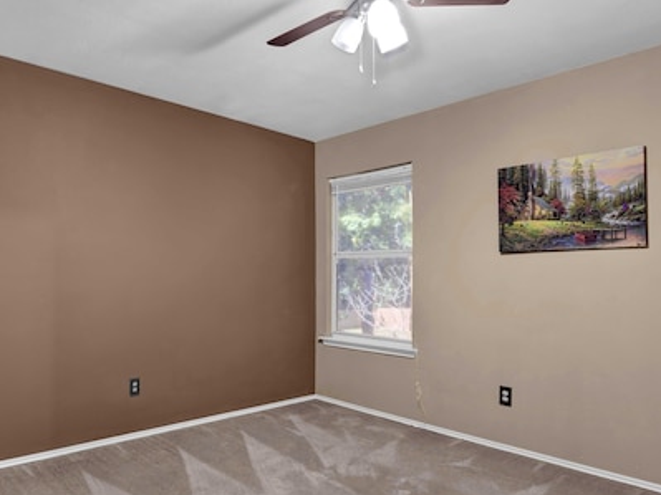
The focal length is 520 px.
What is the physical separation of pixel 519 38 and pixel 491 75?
0.48 m

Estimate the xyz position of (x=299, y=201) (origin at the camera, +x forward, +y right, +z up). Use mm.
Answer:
(4740, -306, 419)

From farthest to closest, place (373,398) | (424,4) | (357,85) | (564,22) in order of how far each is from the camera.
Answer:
(373,398) > (357,85) > (564,22) > (424,4)

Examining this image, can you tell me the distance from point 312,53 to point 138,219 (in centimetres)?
162

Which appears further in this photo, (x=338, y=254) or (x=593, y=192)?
(x=338, y=254)

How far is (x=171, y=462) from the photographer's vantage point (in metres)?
2.99

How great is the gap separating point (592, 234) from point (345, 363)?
221cm

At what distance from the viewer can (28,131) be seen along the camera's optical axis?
303 cm

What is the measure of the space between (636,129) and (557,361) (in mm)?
1423

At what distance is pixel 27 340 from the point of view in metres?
2.94

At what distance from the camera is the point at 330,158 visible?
15.8 feet

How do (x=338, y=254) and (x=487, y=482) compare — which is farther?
(x=338, y=254)

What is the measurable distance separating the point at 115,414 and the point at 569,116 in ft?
11.5

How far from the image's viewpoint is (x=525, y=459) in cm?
334

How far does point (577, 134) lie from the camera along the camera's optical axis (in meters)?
3.34

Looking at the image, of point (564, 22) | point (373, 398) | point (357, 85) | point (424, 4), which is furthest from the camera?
point (373, 398)

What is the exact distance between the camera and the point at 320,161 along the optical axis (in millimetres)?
4894

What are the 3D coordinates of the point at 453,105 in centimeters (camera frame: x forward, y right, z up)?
(392, 87, 103)

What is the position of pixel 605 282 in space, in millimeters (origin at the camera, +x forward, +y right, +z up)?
(3198, 1590, -212)

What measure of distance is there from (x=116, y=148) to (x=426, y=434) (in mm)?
2983

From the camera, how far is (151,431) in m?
3.49

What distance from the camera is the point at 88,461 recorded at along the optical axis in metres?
2.95

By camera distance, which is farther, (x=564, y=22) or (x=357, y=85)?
(x=357, y=85)
